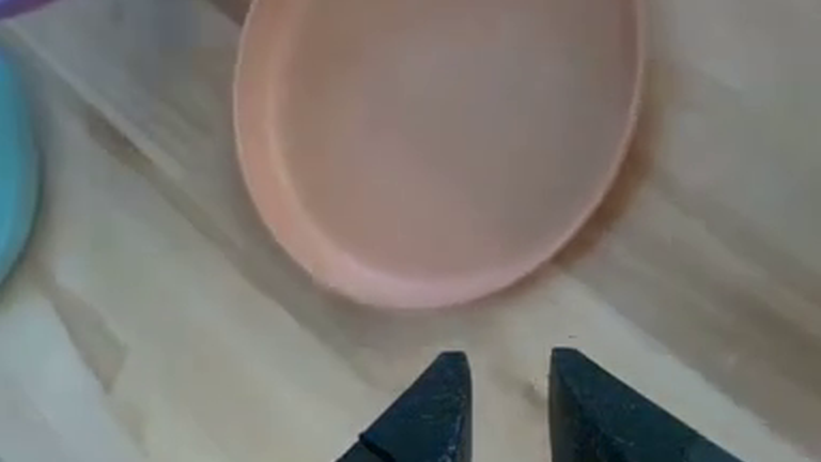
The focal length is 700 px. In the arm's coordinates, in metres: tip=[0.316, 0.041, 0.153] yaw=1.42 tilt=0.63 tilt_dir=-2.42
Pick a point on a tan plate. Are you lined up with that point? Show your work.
Tan plate: pixel (443, 58)
Where the gripper would land, going straight down: (694, 326)
Offset right in the image ~ -0.100 m
Offset up in the image ~ 0.112 m
Image right, in the arm's axes = (cos(yaw), sin(yaw)) = (cos(1.42), sin(1.42)) = (0.150, 0.989)
Image up, in the arm's axes = (-sin(yaw), cos(yaw)) = (-0.989, 0.150)
Move = offset right * image right + offset up * image up = -0.100 * (0.150, 0.989) + 0.112 * (-0.989, 0.150) = (-0.126, -0.082) m
New position = tip + move = (0.316, 0.041) + (-0.126, -0.082) = (0.190, -0.041) m
Length of the move = sqrt((-0.126)**2 + (-0.082)**2) = 0.150 m
Lined up (within 0.02 m)? 0.150 >= 0.02, so no
